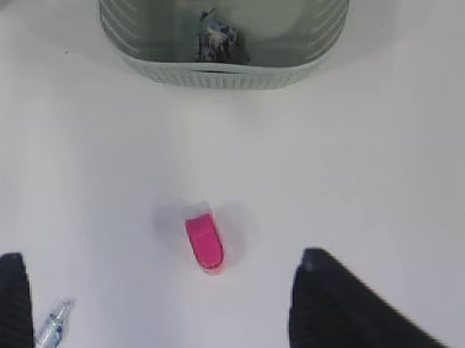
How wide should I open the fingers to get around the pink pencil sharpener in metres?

0.019 m

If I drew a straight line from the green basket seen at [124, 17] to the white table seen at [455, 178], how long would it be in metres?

0.251 m

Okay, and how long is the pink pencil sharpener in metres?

0.039 m

